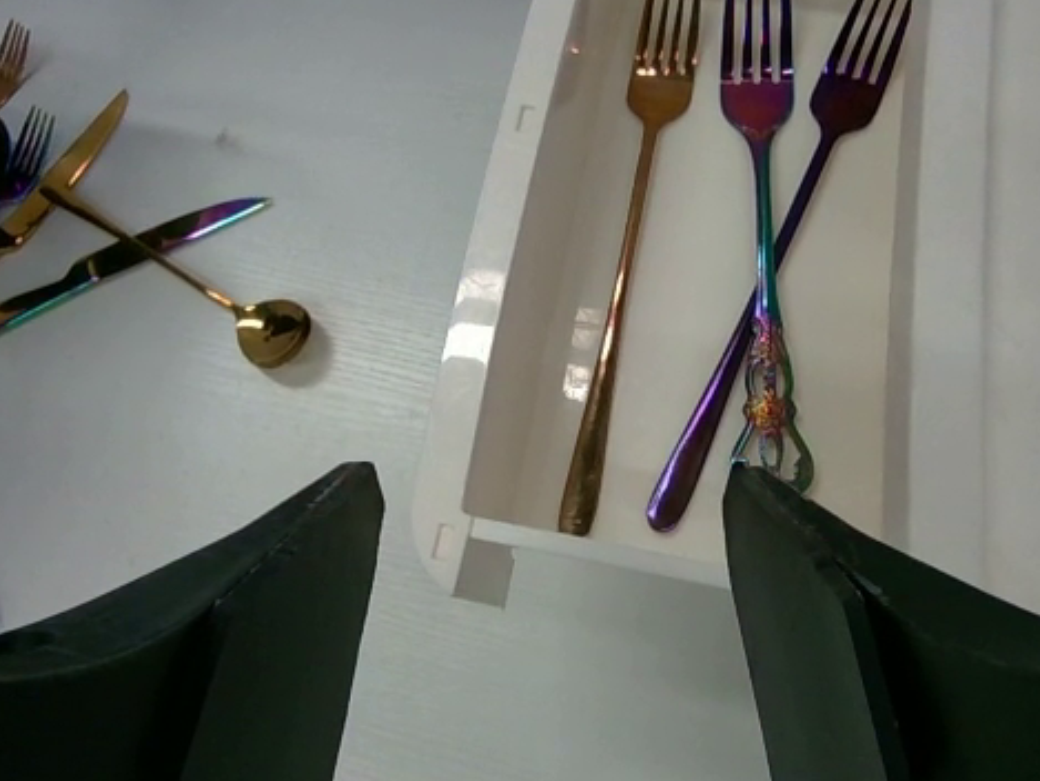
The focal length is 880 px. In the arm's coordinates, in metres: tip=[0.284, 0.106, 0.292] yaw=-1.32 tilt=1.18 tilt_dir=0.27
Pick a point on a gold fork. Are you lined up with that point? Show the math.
Gold fork: at (659, 80)
Spot straight below the gripper: (570, 536)
Error right in the picture ≈ 0.032 m
Error up in the picture ≈ 0.168 m
Picture right, in the arm's axes = (cos(yaw), sin(yaw)) = (cos(-1.32), sin(-1.32)) = (0.248, -0.969)
Picture up, in the arm's axes = (-sin(yaw), cos(yaw)) = (0.969, 0.248)
Move = error right * picture right + error up * picture up = 0.032 * (0.248, -0.969) + 0.168 * (0.969, 0.248) = (0.171, 0.011) m
Target = tip + move = (0.284, 0.106) + (0.171, 0.011) = (0.455, 0.117) m
Distance to move = sqrt(0.171^2 + 0.011^2) = 0.171 m
Lined up (within 0.02 m)? 0.171 >= 0.02, so no
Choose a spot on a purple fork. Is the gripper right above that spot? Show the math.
Purple fork: at (852, 85)
Spot straight below the gripper: (570, 536)
Error right in the picture ≈ 0.099 m
Error up in the picture ≈ 0.162 m
Picture right, in the arm's axes = (cos(yaw), sin(yaw)) = (cos(-1.32), sin(-1.32)) = (0.248, -0.969)
Picture up, in the arm's axes = (-sin(yaw), cos(yaw)) = (0.969, 0.248)
Move = error right * picture right + error up * picture up = 0.099 * (0.248, -0.969) + 0.162 * (0.969, 0.248) = (0.182, -0.056) m
Target = tip + move = (0.284, 0.106) + (0.182, -0.056) = (0.466, 0.050) m
Distance to move = sqrt(0.182^2 + (-0.056)^2) = 0.190 m
Lined up (within 0.02 m)? 0.190 >= 0.02, so no
